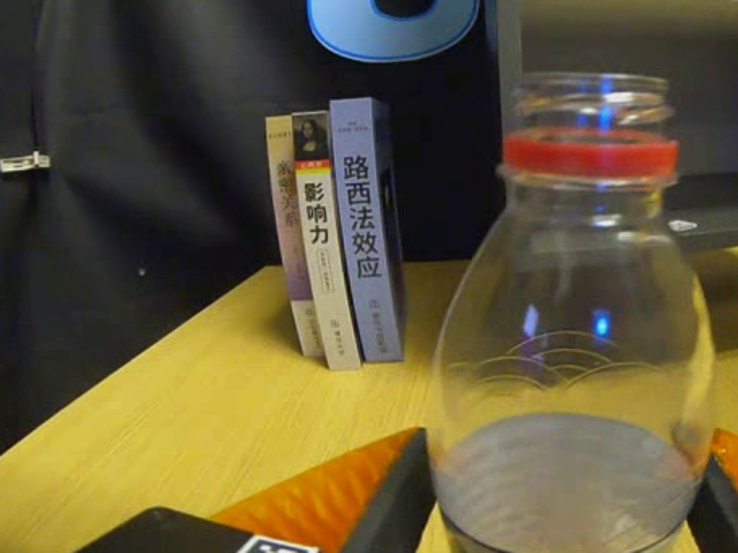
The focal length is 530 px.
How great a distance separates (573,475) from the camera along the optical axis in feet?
0.311

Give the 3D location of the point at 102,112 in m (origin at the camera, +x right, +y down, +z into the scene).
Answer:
(-0.497, -0.283, 0.799)

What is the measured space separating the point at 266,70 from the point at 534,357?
77.0 centimetres

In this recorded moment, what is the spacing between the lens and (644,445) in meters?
0.090

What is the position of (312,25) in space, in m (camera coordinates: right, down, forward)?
(-0.112, -0.418, 0.708)

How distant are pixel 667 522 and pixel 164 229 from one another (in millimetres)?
884

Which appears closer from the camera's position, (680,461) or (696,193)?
(680,461)

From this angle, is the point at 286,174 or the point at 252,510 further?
the point at 286,174

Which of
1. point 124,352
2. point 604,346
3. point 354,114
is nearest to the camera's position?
point 604,346

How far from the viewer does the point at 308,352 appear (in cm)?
50.5

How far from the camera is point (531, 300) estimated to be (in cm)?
9.5

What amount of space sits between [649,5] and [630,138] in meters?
0.319

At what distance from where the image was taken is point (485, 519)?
10.9 cm

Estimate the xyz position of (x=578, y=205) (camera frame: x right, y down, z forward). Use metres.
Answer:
(0.039, -0.015, 0.090)

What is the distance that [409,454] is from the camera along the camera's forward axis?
0.138 meters

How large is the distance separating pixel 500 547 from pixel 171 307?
0.898 meters

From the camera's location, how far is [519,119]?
0.308 feet

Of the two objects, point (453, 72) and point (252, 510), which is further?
point (453, 72)

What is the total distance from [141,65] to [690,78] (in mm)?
840

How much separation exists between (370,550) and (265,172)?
0.757 m

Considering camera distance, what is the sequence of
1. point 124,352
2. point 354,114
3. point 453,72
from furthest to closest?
point 124,352 > point 453,72 > point 354,114

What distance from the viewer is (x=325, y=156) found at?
1.347 feet

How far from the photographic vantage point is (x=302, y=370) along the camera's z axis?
487mm
